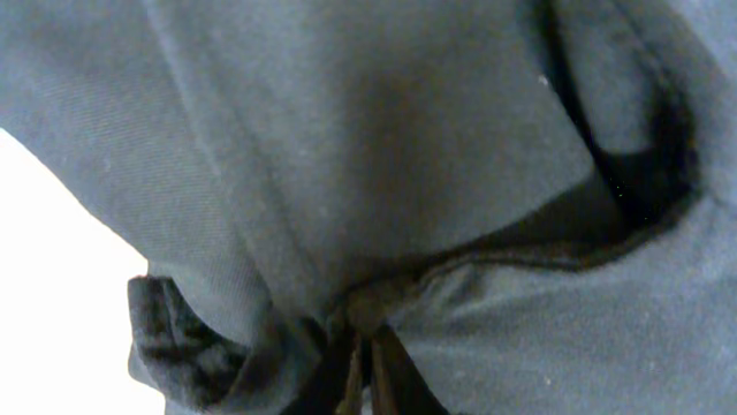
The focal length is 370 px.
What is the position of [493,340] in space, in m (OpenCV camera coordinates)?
(0.036, 0.038, 0.105)

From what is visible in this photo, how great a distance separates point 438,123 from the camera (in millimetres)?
97

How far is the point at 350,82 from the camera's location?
0.310 feet

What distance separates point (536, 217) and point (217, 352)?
108 mm

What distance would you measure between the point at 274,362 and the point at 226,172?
0.196 ft

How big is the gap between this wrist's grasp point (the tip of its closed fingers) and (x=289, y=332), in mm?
29

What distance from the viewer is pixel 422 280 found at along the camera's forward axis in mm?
104

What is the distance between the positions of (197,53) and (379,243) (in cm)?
6.9

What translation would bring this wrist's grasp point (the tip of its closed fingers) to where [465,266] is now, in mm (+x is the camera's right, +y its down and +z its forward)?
(28, -18, 8)

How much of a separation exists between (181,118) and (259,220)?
34 mm

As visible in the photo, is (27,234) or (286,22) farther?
(27,234)

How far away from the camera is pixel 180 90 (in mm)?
96

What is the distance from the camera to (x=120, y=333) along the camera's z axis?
143 millimetres

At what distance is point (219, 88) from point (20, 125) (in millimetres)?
58

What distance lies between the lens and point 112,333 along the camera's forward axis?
143 mm

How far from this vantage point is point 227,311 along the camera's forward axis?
0.360 feet

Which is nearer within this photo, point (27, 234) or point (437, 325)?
point (437, 325)

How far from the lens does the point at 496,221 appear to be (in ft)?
0.333

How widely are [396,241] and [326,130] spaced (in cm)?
3.6

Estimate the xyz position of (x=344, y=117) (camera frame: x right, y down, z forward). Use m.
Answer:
(-0.005, -0.023, 0.096)

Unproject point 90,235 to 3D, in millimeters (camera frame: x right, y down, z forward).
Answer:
(-97, 11, 130)

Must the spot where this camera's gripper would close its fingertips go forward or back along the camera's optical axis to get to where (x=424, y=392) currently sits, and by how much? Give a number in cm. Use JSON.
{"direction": "back", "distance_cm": 3.5}

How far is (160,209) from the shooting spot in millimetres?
102

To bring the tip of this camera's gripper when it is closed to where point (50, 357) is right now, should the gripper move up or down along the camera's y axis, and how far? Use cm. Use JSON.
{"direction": "down", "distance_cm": 2.6}
